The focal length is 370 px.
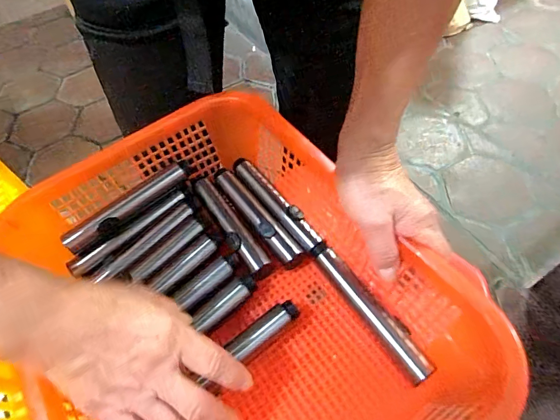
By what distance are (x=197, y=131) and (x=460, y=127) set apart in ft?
3.178

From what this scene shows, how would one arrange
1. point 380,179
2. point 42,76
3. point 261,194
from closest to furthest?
1. point 380,179
2. point 261,194
3. point 42,76

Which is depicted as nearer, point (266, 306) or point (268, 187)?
point (266, 306)

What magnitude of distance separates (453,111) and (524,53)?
363 millimetres

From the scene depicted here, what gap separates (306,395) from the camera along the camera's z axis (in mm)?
318

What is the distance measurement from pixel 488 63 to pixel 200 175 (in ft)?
3.817

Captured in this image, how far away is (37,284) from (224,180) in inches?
9.38

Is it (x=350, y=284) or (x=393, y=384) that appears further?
(x=350, y=284)

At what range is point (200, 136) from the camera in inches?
16.63

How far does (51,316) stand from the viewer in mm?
223

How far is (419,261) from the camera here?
0.283 metres

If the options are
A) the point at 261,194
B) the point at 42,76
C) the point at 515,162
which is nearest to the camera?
the point at 261,194

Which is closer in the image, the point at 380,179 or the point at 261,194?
the point at 380,179

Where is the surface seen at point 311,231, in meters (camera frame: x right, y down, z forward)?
(0.033, 0.023, 0.386)

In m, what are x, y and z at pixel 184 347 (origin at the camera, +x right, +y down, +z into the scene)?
(-0.067, 0.097, 0.257)

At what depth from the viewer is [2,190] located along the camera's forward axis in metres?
0.465

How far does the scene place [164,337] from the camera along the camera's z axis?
0.823 feet

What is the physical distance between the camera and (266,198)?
16.31 inches

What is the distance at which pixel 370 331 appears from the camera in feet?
1.124

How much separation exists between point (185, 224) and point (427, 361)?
0.868 ft

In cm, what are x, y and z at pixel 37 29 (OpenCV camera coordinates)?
(-99.0, -73.7, 149.3)

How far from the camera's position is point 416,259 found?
0.284m

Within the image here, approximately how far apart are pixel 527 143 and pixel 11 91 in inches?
69.95
